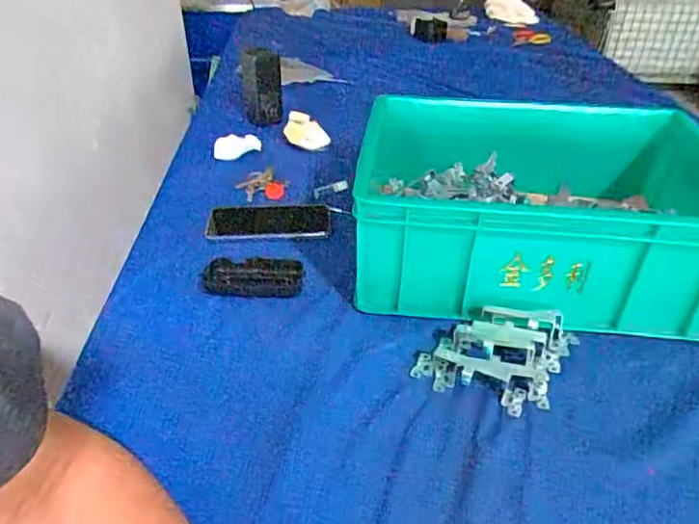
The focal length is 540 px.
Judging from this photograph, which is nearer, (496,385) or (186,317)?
(496,385)

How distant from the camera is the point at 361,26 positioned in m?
1.576

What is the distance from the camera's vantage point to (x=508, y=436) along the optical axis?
474 mm

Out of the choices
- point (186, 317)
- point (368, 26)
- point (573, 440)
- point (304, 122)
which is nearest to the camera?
point (573, 440)

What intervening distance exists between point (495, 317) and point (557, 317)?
6.6 centimetres

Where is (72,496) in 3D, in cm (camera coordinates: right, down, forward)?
(-17.6, 14.9, 34.3)

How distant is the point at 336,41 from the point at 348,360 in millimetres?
1312

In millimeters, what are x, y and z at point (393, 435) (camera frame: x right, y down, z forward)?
(41, 162, 501)

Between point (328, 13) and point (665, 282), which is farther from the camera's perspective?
point (328, 13)

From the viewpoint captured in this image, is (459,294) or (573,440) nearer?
(573,440)

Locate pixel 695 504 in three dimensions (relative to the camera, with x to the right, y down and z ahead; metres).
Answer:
(0.276, 0.193, 0.429)

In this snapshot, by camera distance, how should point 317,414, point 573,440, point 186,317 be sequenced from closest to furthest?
point 573,440
point 317,414
point 186,317

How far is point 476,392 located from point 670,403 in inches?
7.23

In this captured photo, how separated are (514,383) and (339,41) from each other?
1376 mm

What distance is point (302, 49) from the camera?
1.617 meters

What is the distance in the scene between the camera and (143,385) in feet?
1.741

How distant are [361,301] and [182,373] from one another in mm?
200

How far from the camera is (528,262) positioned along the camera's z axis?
533 millimetres

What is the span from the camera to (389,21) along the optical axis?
5.070 feet

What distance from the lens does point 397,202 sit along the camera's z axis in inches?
19.67

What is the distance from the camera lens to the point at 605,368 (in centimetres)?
53.2

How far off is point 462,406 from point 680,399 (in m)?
0.209

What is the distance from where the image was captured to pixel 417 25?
150.8 centimetres
